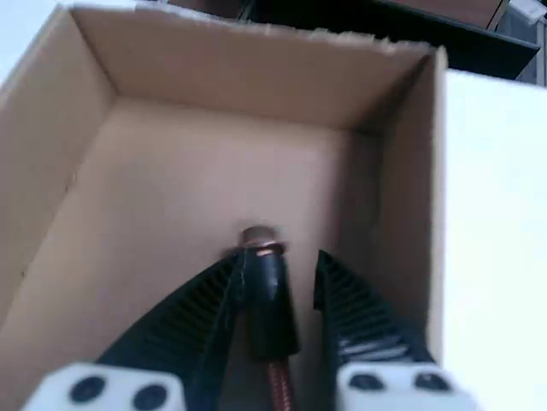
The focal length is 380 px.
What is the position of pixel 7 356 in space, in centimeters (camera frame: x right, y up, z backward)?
(-11.3, -6.2, -15.8)

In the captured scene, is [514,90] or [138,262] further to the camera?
[514,90]

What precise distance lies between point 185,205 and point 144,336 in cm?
11.0

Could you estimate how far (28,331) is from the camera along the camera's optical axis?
0.536 ft

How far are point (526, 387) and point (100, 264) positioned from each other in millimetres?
188

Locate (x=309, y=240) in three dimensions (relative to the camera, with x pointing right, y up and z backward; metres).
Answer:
(0.014, -0.016, -0.184)

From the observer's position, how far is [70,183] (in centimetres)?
19.7

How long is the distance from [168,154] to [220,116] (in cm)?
3.7

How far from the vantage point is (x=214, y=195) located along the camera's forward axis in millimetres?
197

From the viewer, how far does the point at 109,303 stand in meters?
0.17

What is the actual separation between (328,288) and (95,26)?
6.55 inches

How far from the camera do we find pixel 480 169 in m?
0.20

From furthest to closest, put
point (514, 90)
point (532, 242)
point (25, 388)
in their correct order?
point (514, 90) > point (532, 242) > point (25, 388)

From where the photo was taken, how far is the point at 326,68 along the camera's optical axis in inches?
7.22

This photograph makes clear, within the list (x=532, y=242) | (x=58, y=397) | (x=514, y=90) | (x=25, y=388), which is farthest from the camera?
(x=514, y=90)

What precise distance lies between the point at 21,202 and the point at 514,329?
0.719 feet

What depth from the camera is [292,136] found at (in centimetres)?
21.4

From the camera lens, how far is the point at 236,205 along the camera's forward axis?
19.4 cm

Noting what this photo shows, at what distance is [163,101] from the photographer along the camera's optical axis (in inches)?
8.81

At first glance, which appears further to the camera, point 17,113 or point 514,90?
point 514,90

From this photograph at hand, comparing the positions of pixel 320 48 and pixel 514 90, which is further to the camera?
pixel 514 90

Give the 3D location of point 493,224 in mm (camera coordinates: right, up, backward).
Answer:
(103, -9, -187)

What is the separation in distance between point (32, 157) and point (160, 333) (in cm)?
12.4
